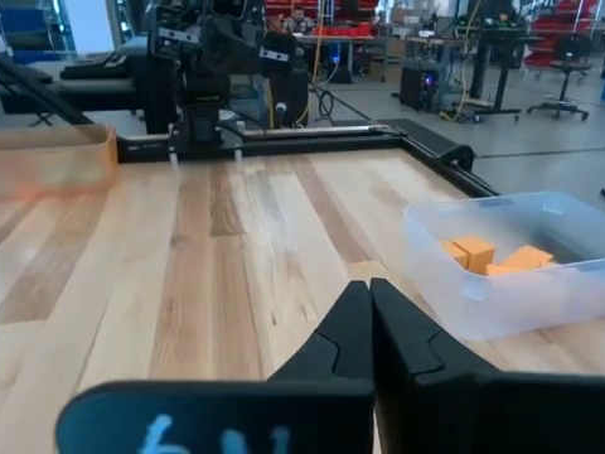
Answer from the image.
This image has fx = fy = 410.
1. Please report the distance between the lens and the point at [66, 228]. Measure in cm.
48.7cm
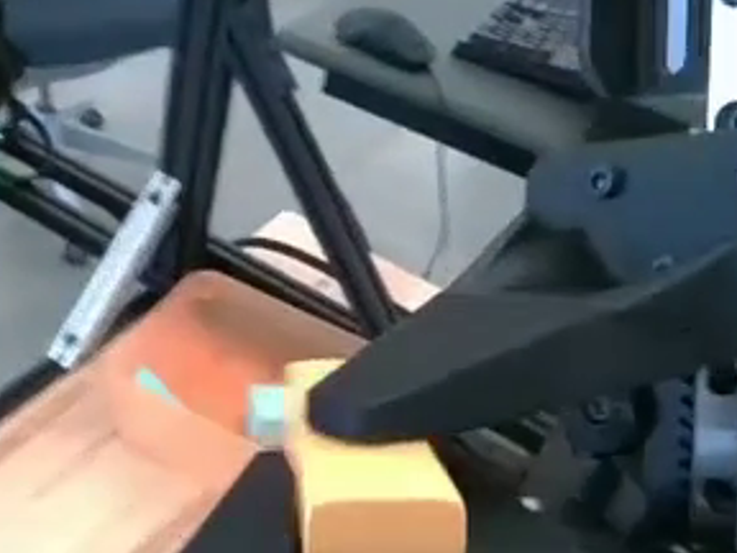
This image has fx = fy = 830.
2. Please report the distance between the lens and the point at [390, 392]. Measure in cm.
9.8cm
